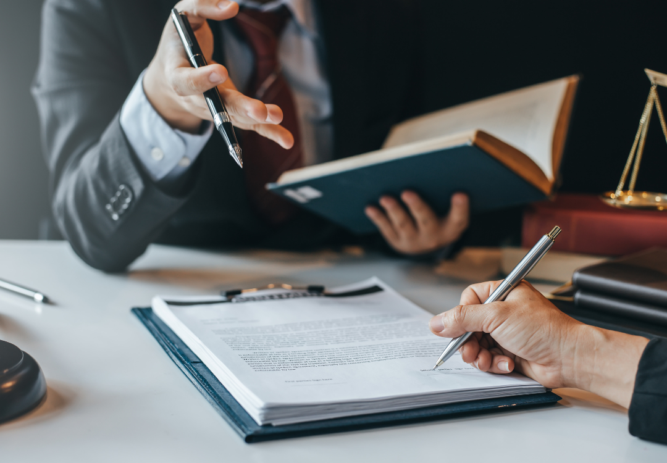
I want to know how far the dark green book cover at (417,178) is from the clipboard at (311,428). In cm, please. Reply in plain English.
From the dark green book cover at (417,178) to the clipboard at (311,428) it is 35.0 cm.
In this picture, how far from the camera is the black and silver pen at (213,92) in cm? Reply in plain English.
The image puts the black and silver pen at (213,92) at a depth of 53.8 cm.
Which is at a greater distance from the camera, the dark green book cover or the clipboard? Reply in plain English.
Of the dark green book cover and the clipboard, the one with the larger depth is the dark green book cover.
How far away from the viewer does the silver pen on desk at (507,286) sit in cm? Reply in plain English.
Looking through the camera, the silver pen on desk at (507,286) is about 48.9 cm away.
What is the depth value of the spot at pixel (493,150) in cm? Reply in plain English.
The estimated depth of the spot at pixel (493,150) from the camera is 60.9 cm.
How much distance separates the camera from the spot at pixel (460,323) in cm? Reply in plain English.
Seen from the camera, the spot at pixel (460,323) lies at a depth of 48.2 cm.
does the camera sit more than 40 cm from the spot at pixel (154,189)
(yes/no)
yes
